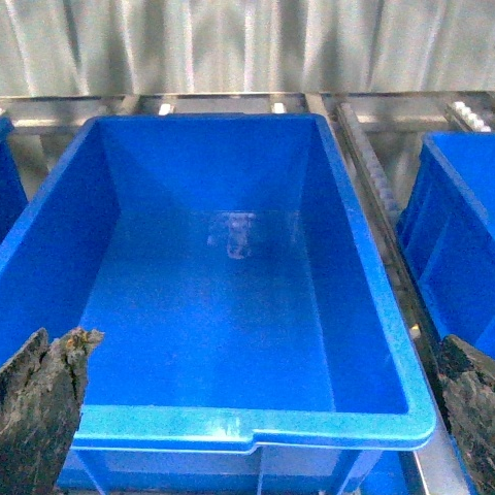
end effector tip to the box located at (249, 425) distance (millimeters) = 164
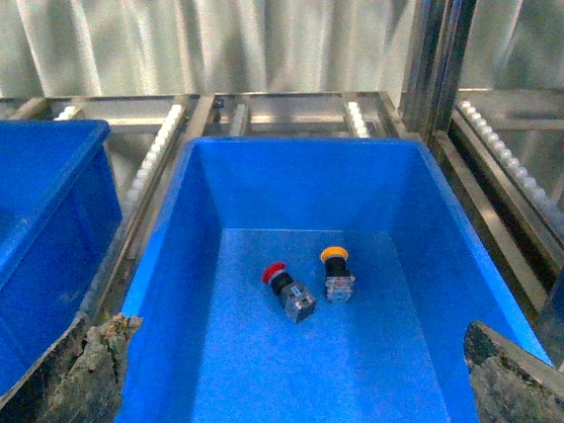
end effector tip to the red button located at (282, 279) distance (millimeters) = 444
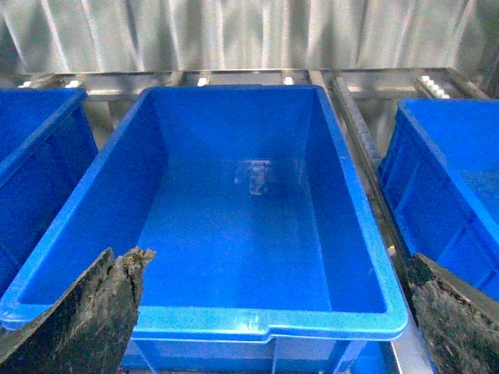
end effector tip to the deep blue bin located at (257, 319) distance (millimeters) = 165
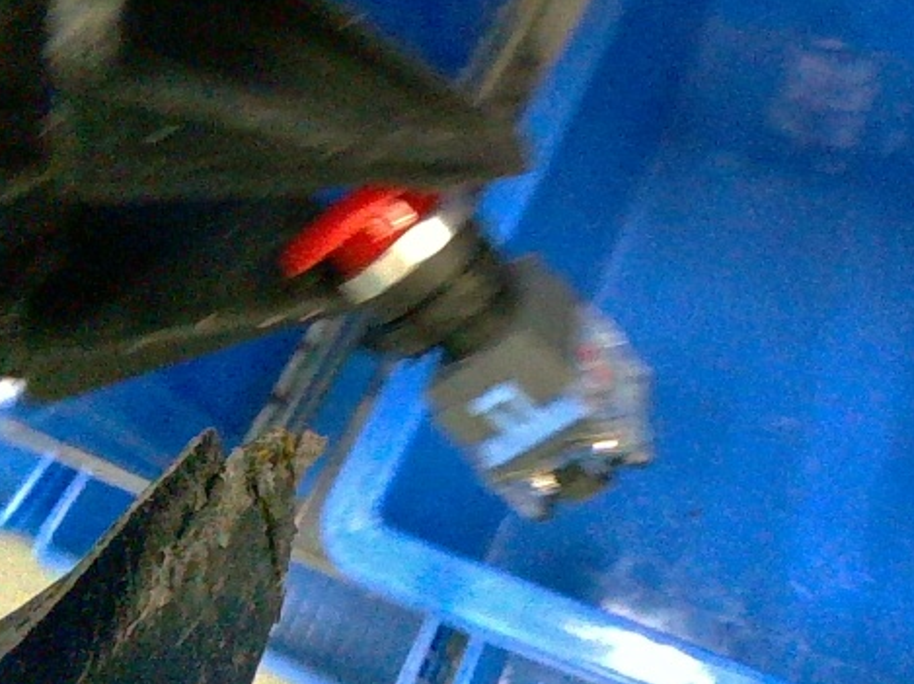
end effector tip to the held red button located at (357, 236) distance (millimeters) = 63
